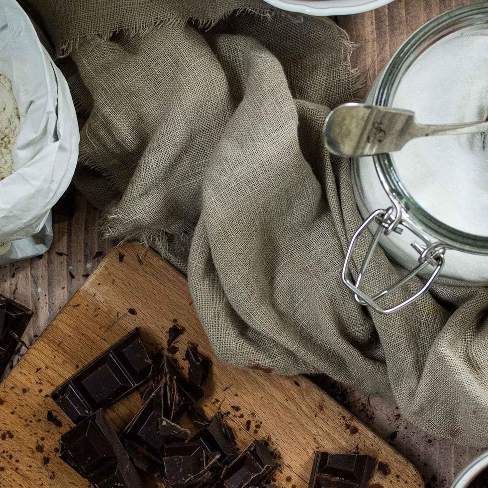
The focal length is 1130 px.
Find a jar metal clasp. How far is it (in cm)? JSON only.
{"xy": [421, 247], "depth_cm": 48.0}
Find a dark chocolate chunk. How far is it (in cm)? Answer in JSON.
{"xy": [103, 461], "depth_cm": 56.0}
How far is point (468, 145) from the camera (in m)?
0.462
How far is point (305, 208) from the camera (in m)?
0.546
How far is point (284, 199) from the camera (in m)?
0.544
